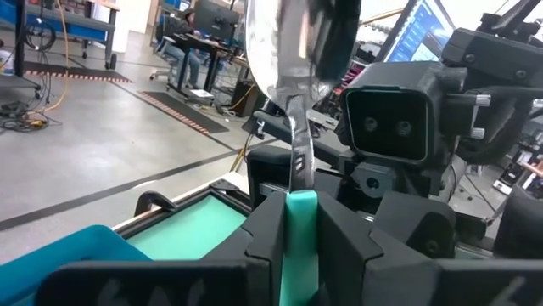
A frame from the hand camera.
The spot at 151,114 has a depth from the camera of 338cm.
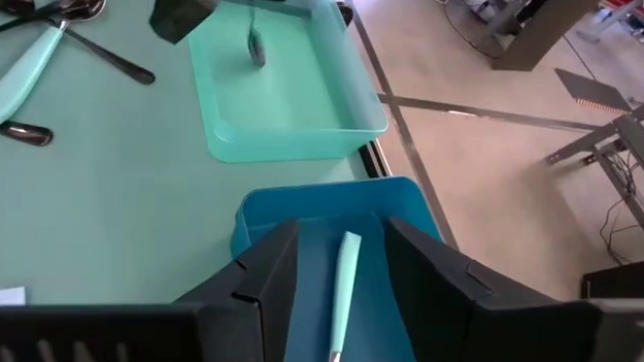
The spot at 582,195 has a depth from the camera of 254cm.
